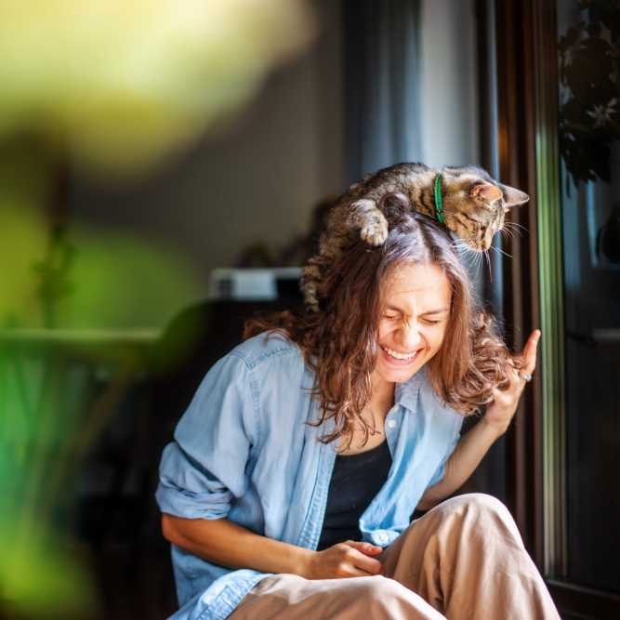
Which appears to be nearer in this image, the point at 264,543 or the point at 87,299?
the point at 264,543

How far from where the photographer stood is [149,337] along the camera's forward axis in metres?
2.80

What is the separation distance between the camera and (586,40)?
5.03 feet

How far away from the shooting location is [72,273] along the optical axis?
14.2 ft

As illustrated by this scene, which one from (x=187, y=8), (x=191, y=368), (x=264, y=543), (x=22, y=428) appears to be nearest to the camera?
(x=264, y=543)

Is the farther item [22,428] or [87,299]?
[87,299]

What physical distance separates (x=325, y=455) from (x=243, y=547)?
18 centimetres

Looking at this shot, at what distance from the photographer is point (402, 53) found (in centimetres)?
256

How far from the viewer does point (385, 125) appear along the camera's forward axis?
2709 mm

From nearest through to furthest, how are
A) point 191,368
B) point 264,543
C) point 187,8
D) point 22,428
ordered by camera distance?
point 264,543 → point 191,368 → point 22,428 → point 187,8

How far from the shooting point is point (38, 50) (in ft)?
14.0

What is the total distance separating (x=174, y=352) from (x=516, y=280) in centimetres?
103

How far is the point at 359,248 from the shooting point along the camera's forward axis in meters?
1.22

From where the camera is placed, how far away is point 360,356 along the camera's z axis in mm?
1206

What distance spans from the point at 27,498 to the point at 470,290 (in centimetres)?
224

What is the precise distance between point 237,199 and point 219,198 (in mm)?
111

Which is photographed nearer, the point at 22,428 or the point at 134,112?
the point at 22,428

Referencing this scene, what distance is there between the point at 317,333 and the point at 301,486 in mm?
228

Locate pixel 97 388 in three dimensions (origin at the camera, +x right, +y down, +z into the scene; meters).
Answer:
(-0.82, 0.30, 3.20)

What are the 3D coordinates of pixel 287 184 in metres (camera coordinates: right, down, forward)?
(-0.11, -0.63, 4.16)

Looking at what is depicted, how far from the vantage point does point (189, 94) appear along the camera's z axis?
4449 mm

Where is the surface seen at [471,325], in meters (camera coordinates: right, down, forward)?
(0.25, 0.02, 1.30)

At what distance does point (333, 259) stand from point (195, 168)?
10.7ft
